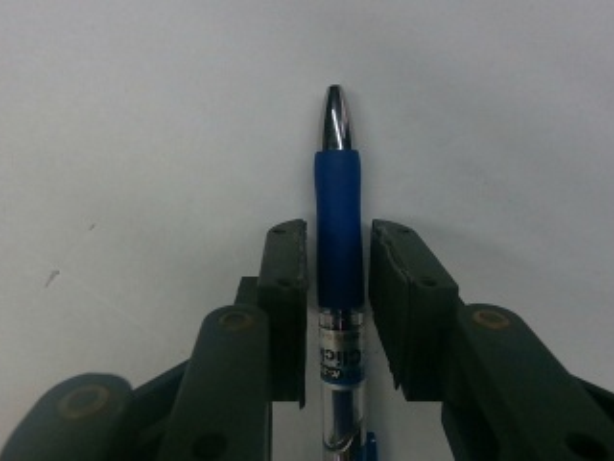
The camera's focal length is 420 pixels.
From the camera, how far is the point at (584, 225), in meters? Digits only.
0.113
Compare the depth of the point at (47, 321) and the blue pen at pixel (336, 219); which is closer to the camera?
blue pen at pixel (336, 219)
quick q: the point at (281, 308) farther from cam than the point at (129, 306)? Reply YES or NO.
NO
